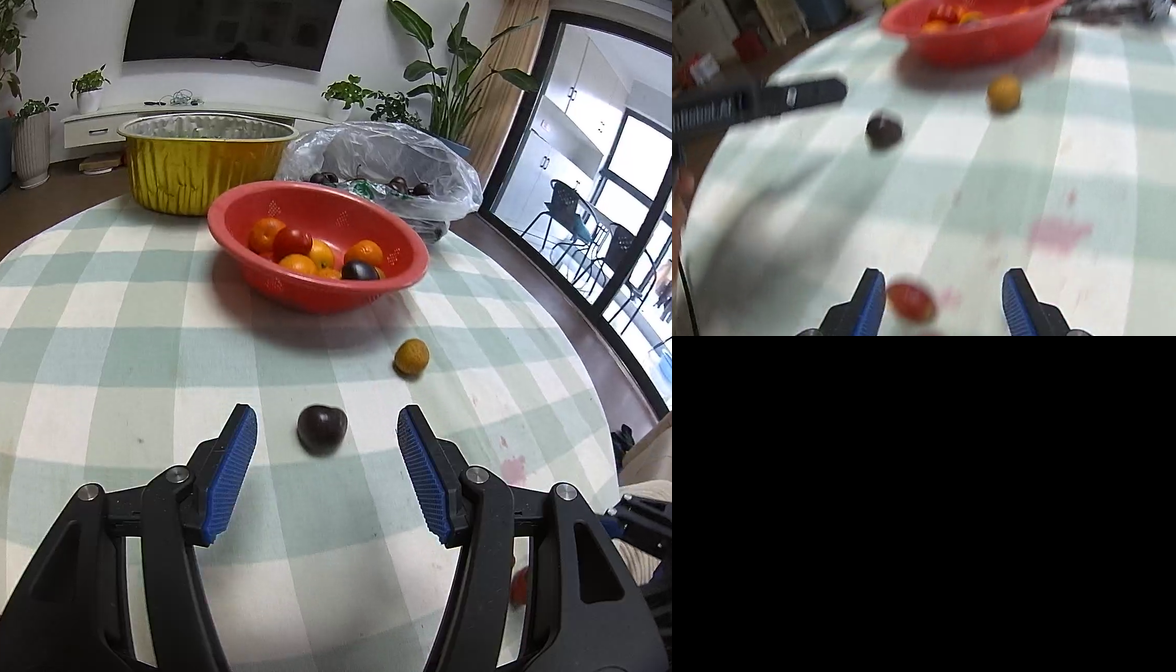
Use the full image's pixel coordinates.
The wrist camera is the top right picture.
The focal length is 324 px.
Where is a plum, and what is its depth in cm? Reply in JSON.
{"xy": [884, 130], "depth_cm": 23.4}
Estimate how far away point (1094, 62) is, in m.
0.260
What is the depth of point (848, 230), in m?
0.200
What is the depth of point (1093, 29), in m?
0.306
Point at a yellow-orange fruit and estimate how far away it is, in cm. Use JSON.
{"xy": [1004, 94], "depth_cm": 22.4}
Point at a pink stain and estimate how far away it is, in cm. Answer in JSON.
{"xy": [1060, 233], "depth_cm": 16.1}
